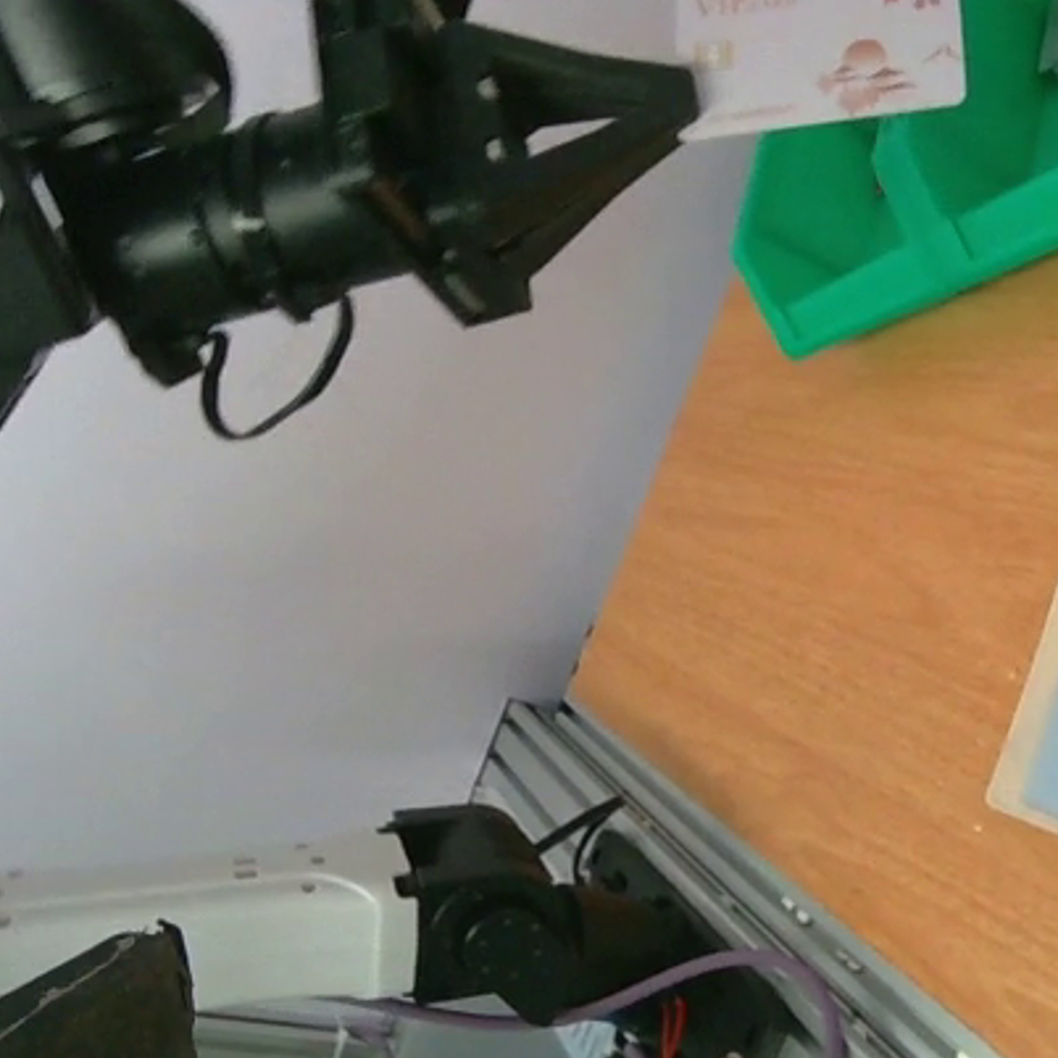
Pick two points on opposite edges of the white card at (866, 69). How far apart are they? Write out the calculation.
Physical span ≈ 8.1 cm
Opposite edges: (690, 69), (964, 69)
Span in the image = 964 - 690 = 274 px
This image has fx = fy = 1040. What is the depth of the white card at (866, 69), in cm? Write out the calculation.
Distance = focal length · physical span / span in the image = 1040 · 8.1 / 274 = 30.7 cm
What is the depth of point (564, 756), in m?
0.705
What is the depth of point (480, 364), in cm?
72.7
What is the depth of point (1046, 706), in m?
0.383
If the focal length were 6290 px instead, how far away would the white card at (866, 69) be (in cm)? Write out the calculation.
Distance = focal length · physical span / span in the image = 6290 · 8.1 / 274 = 185.9 cm
